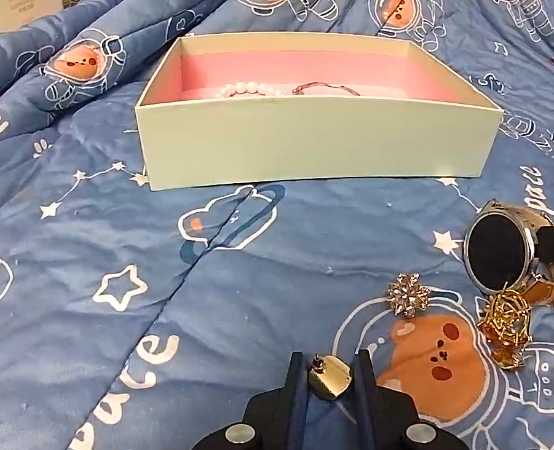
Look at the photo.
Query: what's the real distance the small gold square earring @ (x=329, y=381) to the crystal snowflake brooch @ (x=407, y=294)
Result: approximately 0.049 m
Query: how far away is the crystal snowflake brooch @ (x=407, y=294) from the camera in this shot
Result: approximately 0.137 m
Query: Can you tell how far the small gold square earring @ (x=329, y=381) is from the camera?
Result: approximately 0.109 m
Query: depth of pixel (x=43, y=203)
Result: approximately 0.177 m
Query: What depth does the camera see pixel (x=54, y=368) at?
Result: approximately 0.110 m
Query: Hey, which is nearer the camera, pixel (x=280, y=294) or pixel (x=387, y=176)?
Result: pixel (x=280, y=294)
